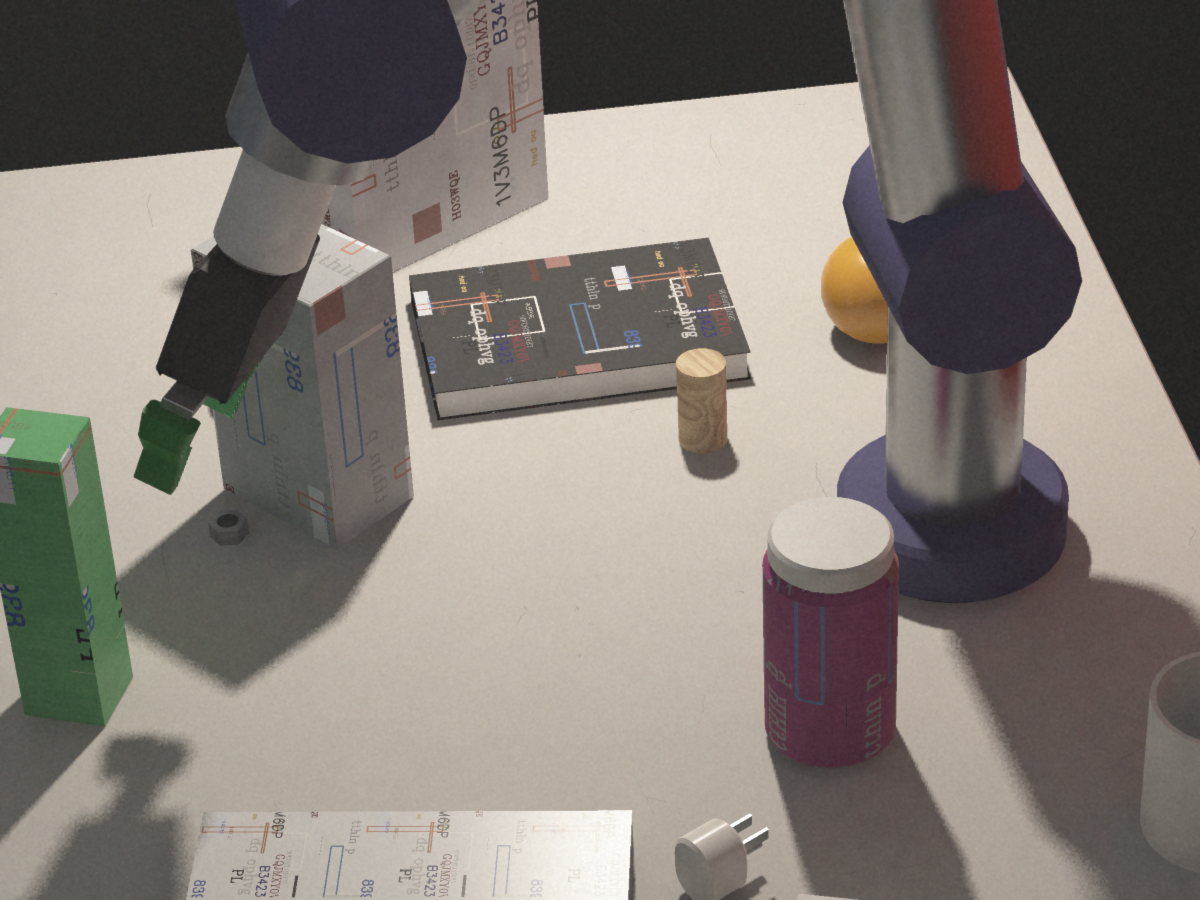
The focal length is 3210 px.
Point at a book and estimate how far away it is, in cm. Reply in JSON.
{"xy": [572, 327], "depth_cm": 194.0}
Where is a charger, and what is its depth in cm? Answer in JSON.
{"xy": [715, 858], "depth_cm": 154.6}
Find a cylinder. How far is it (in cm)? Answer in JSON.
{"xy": [702, 400], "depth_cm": 184.3}
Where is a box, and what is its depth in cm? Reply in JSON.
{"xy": [325, 402], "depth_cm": 174.9}
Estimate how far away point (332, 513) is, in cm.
179.1
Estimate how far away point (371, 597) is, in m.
1.77
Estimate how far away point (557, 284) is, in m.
1.98
